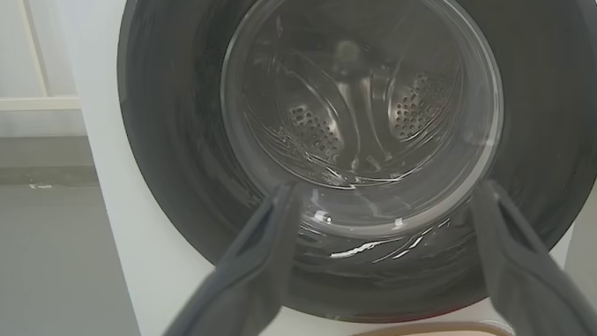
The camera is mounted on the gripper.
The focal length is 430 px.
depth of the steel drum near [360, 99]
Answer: I'd estimate 52.9 cm.
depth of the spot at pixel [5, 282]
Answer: I'd estimate 106.8 cm.
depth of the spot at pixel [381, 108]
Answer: I'd estimate 52.8 cm.
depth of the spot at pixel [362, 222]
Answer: I'd estimate 55.3 cm.
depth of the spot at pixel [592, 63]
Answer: I'd estimate 35.9 cm.
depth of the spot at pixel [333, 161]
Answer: I'd estimate 56.6 cm.
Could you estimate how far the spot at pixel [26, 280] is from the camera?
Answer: Around 106.6 cm.
